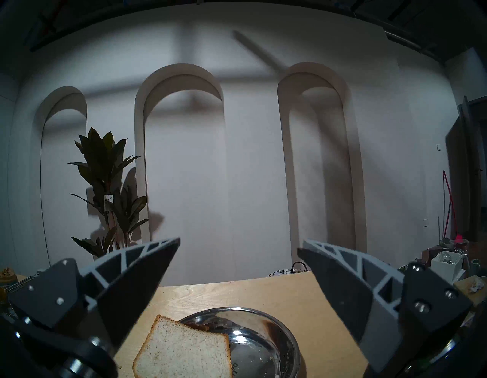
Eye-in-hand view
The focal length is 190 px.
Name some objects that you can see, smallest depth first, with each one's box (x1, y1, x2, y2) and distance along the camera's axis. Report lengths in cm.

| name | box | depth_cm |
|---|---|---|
| white bread slice | [133, 315, 232, 378] | 20.9 |
| shiny metal bowl | [180, 307, 300, 378] | 24.9 |
| green potted plant | [68, 128, 148, 257] | 125.2 |

